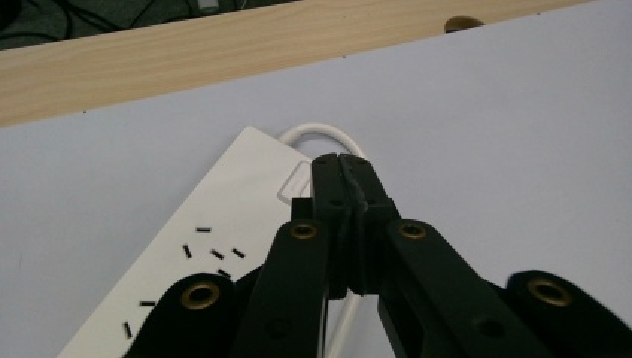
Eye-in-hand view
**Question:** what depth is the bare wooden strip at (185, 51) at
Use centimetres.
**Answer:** about 28 cm

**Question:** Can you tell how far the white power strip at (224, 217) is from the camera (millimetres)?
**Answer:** about 178 mm

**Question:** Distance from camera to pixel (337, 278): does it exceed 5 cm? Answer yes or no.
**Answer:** yes

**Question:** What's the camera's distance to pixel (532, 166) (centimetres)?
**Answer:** about 23 cm

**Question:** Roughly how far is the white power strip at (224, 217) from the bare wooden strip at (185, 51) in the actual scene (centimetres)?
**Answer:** about 18 cm

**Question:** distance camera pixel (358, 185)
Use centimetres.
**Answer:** about 9 cm

